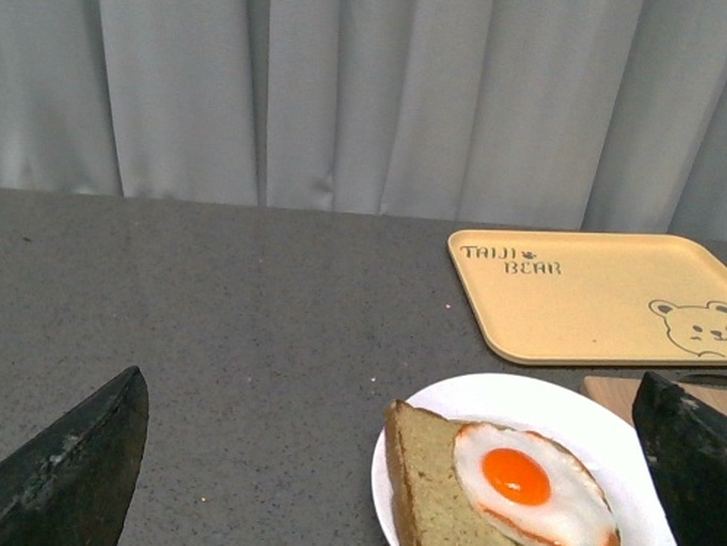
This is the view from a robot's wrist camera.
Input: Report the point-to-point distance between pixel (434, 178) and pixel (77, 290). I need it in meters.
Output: 0.421
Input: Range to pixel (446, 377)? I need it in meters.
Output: 0.498
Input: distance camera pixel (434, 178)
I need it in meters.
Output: 0.714
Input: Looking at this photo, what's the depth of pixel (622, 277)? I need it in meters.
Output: 0.668
